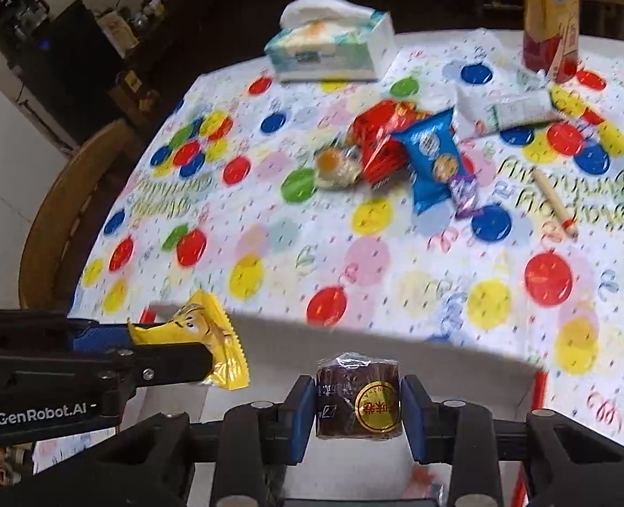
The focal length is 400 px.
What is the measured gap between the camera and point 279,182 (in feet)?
1.53

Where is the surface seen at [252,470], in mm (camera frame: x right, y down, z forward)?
(-12, 38, 65)

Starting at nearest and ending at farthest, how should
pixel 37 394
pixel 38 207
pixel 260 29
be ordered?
pixel 37 394
pixel 38 207
pixel 260 29

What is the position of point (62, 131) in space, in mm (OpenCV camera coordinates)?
(-1596, -795, 2156)

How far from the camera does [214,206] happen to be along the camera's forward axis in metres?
0.49

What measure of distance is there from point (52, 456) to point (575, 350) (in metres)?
0.57

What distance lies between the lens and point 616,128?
1.077ft

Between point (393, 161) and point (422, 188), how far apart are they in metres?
0.04

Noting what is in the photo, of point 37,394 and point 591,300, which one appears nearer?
point 37,394

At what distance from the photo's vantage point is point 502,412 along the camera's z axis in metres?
0.26

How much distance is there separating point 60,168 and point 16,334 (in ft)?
7.03

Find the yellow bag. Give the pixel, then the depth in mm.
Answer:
(204,334), 203 mm

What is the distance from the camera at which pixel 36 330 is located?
17.7cm

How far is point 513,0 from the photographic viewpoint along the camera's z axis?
1.48 metres

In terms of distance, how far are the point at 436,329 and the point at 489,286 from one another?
0.06 meters

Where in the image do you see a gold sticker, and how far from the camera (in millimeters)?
(359, 405), 128 millimeters

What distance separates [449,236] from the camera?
14.06 inches

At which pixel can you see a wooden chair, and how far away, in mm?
[68,231], 679 mm

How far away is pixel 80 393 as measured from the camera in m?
0.12

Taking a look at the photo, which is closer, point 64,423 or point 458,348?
point 64,423
